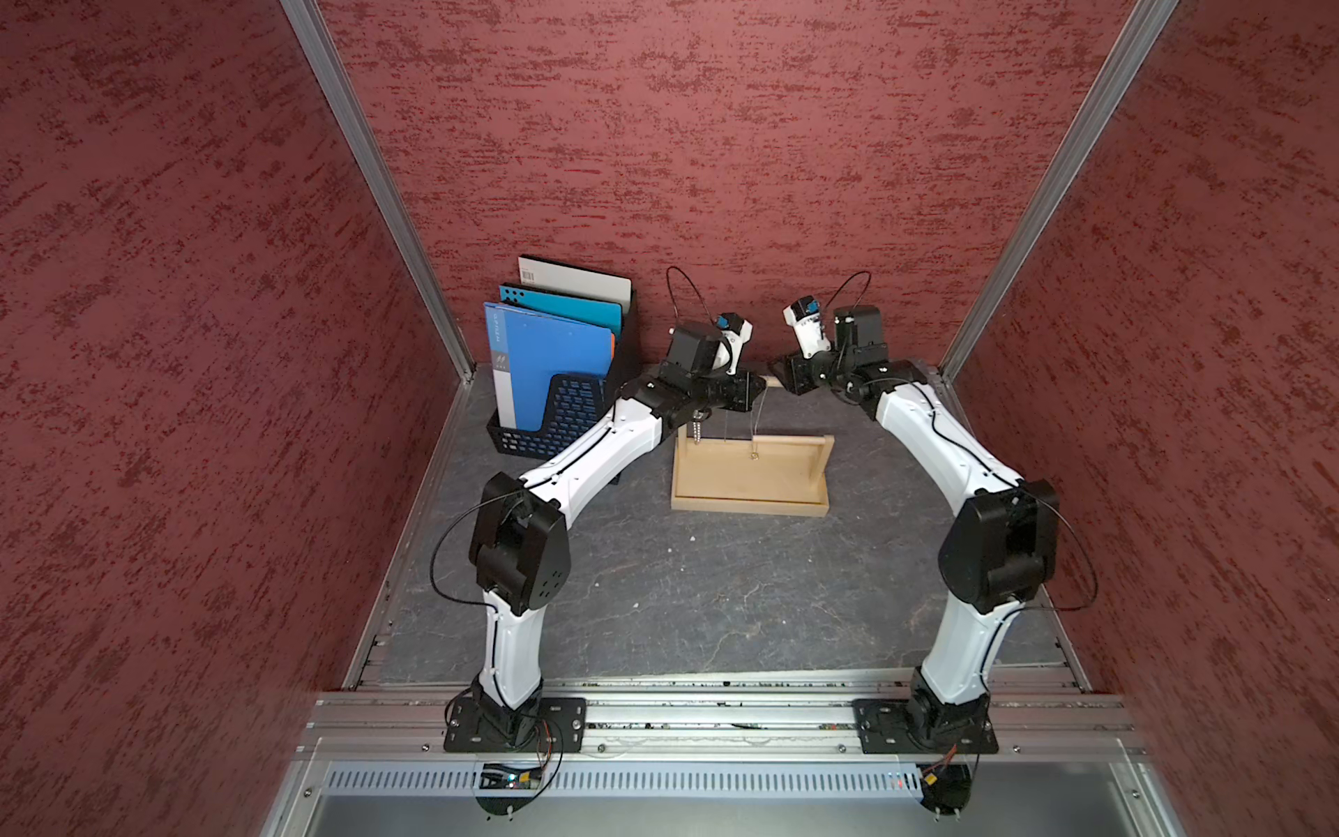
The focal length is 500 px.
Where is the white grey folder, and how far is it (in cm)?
(572, 282), 99.7 cm
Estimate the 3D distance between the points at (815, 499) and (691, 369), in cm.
47.7
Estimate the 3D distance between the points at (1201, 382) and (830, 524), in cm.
56.7
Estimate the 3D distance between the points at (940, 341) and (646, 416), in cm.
91.3
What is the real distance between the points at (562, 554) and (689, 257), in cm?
69.8
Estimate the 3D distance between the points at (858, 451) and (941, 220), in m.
0.484
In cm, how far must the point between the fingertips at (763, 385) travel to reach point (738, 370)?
10.8
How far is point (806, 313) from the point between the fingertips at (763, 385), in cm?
13.7
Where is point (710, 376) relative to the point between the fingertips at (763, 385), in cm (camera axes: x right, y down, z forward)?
-9.5, -0.6, -11.1
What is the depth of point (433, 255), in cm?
103.7
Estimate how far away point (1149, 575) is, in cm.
73.5
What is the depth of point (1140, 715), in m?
0.753
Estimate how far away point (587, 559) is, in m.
0.929
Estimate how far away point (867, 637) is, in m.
0.844
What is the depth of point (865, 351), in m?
0.697
